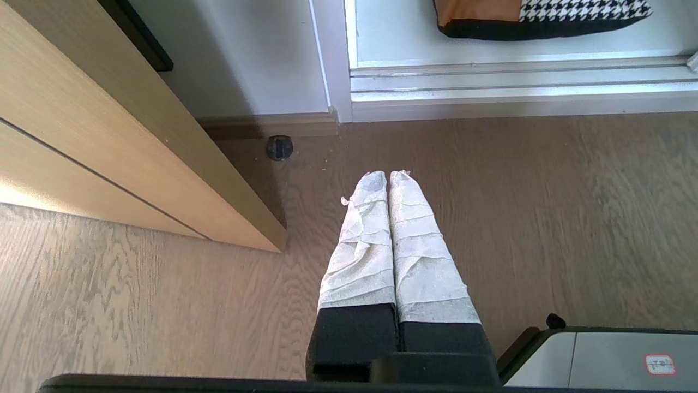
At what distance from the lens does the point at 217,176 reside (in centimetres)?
40.1

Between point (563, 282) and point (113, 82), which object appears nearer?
point (113, 82)

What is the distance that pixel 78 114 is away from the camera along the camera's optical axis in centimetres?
27.1

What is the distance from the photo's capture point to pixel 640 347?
42.7cm

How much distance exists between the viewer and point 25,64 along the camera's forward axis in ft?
0.714

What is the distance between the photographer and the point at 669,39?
2.619ft

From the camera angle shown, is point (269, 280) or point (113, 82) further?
point (269, 280)

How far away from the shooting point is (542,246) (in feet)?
2.398

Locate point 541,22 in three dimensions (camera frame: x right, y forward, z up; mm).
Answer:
(398, 733, 375)

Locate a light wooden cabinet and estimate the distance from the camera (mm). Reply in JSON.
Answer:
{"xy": [109, 148], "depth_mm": 328}

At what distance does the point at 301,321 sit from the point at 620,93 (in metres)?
0.834

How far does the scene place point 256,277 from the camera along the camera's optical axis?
0.727m

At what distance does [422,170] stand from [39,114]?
0.660 metres

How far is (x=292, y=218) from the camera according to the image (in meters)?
0.771

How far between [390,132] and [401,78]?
0.401 ft

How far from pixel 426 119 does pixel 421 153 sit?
9.2 cm

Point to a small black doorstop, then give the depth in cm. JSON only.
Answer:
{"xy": [279, 148], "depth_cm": 82.0}

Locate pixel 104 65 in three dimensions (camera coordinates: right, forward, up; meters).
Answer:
(-0.160, 0.232, 0.090)

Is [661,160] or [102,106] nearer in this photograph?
[102,106]
